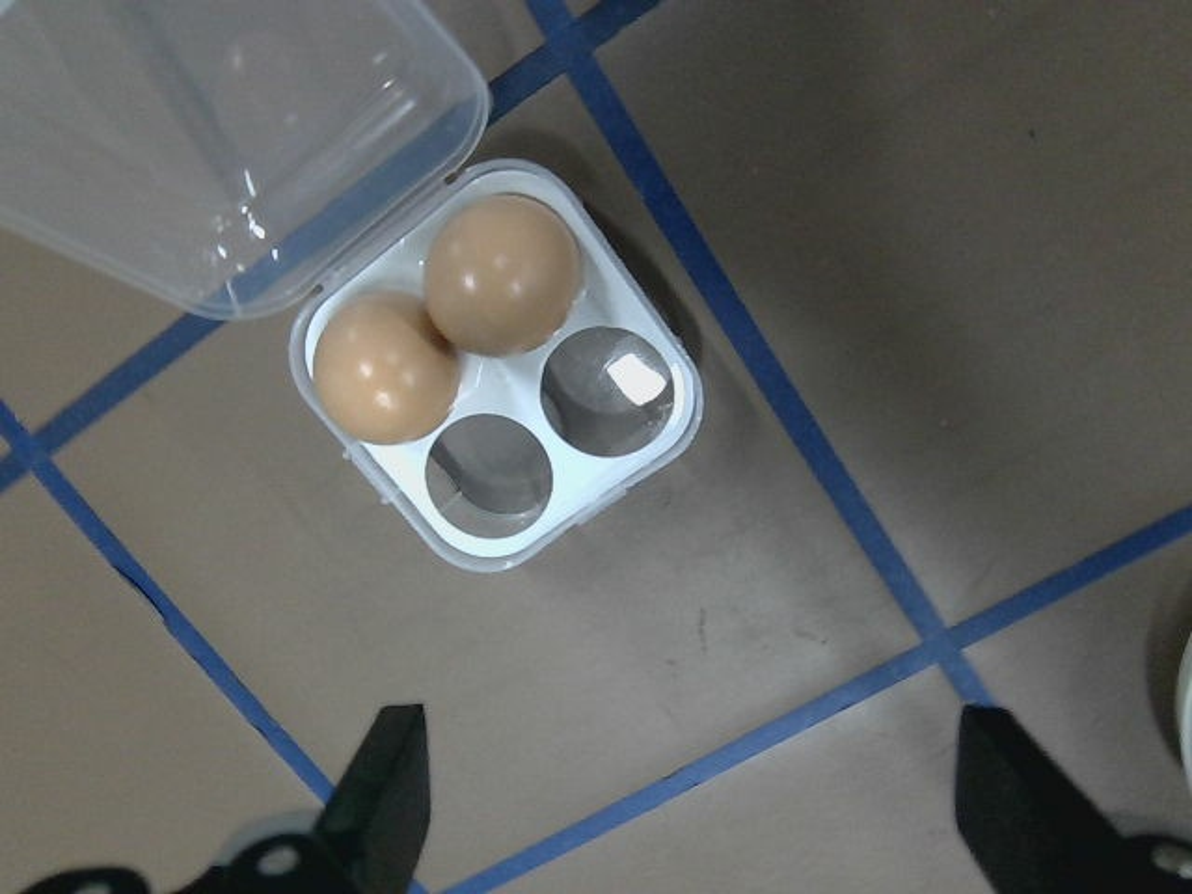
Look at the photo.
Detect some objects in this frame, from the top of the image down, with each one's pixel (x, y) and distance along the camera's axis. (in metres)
brown egg: [503, 274]; 0.224 m
brown egg: [382, 371]; 0.232 m
clear plastic egg container: [535, 446]; 0.281 m

